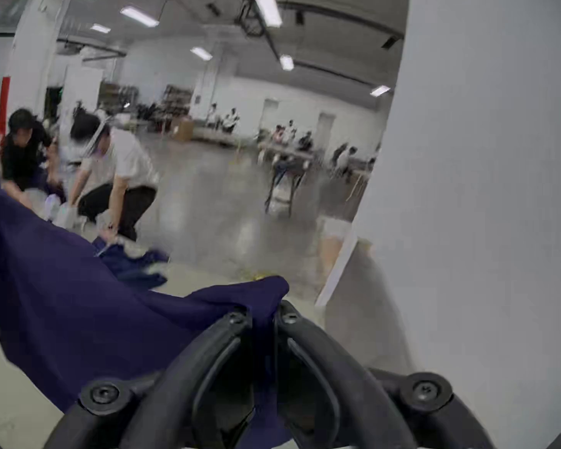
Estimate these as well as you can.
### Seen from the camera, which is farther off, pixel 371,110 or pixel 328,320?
The farther one is pixel 371,110.

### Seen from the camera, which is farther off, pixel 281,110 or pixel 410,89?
The farther one is pixel 281,110.

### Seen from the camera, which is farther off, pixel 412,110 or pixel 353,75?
The farther one is pixel 353,75.

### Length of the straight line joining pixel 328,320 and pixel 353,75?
Looks like 8.46 m.

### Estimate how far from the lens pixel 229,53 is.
It's roughly 6.13 m from the lens.

